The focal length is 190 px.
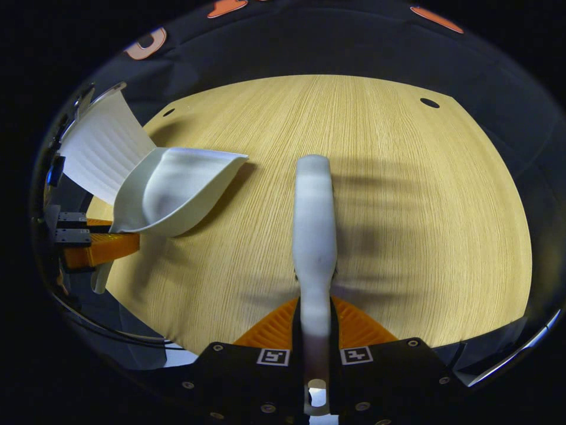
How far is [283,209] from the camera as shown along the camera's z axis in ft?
0.628

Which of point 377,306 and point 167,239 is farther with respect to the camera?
point 167,239

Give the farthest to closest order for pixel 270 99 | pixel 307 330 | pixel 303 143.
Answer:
pixel 270 99
pixel 303 143
pixel 307 330

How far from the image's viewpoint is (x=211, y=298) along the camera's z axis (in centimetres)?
16.4

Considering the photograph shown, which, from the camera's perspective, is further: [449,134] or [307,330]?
[449,134]

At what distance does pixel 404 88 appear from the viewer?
265mm

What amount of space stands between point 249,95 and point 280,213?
32.4 centimetres

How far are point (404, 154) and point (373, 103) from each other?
0.143 metres

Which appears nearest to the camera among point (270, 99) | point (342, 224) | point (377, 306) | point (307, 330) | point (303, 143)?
point (307, 330)

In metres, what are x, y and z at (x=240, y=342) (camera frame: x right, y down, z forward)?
(-0.027, 0.080, 0.080)

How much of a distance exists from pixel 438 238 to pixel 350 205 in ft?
0.328

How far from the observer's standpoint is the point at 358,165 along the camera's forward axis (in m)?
0.192

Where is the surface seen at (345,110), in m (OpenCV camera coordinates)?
(0.091, -0.184, 0.244)

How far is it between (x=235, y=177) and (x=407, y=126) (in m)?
0.257

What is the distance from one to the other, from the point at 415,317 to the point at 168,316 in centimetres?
26.5

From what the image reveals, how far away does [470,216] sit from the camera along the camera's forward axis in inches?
5.24

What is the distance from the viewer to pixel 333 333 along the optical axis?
0.086m

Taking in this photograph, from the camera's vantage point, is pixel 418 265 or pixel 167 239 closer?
pixel 418 265

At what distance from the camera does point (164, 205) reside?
0.773ft

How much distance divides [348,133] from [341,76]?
0.268 meters

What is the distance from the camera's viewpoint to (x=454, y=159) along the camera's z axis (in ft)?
0.551

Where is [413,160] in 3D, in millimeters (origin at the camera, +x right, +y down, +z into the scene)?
(154, -74, 181)

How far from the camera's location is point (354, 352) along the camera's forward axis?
0.194ft
